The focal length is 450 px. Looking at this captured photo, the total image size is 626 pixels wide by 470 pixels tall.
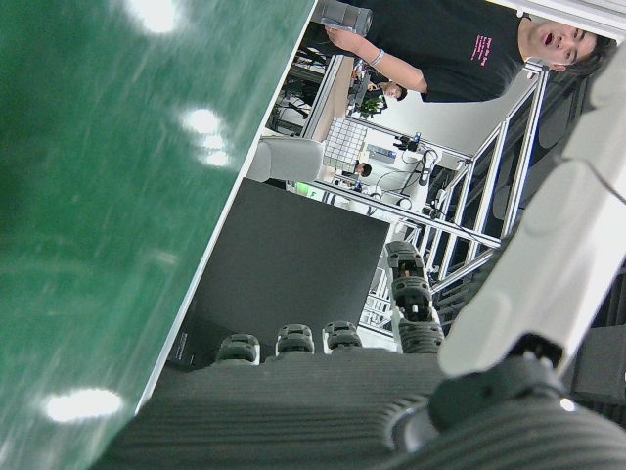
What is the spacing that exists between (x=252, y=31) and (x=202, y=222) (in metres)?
0.108

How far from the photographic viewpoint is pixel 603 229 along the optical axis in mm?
68

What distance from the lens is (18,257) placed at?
111mm

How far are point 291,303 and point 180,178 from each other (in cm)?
42.8

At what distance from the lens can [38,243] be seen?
0.117m

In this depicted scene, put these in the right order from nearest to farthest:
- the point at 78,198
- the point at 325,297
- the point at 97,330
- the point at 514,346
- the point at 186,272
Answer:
the point at 514,346
the point at 78,198
the point at 97,330
the point at 186,272
the point at 325,297

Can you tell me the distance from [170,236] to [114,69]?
4.29 inches

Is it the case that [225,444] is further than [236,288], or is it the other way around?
[236,288]

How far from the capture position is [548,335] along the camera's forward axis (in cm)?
6.9

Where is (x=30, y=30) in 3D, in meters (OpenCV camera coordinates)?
(-0.056, -0.041, 0.088)

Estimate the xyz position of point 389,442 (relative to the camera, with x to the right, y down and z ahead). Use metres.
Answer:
(0.013, 0.034, 0.076)

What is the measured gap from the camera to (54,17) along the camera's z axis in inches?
3.65

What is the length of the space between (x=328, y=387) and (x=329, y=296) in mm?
524

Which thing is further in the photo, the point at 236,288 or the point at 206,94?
the point at 236,288

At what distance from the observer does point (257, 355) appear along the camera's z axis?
0.536 feet

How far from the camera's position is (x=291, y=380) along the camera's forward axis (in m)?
0.092

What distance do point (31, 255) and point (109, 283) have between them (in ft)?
0.179

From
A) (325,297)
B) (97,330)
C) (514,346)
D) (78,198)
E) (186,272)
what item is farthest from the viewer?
(325,297)

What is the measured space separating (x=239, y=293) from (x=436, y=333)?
0.474 meters

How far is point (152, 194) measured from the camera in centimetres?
17.7

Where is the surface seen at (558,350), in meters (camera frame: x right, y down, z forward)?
(0.038, 0.017, 0.070)

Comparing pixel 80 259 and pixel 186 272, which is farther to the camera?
pixel 186 272

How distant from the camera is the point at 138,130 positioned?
0.147 m
